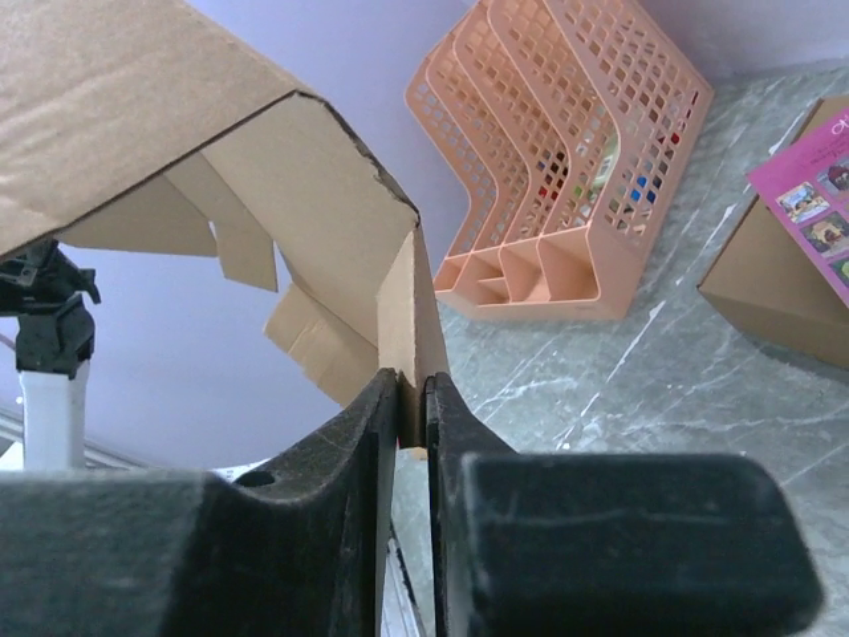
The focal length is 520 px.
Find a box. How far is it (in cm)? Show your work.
Pixel: (762, 282)
Edges: (727, 242), (825, 361)
Size in the image = √((825 − 727)² + (361 − 242)²) = 154 px
Physical size ≈ 11.0 cm
Distance from the camera = focal length × physical size ÷ size in the image = 520 × 11.0 ÷ 154 = 37.1 cm
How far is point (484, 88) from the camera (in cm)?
67.2
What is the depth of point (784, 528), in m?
0.031
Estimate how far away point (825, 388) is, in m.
0.357
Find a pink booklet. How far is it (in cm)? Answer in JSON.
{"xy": [803, 185], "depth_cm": 33.3}
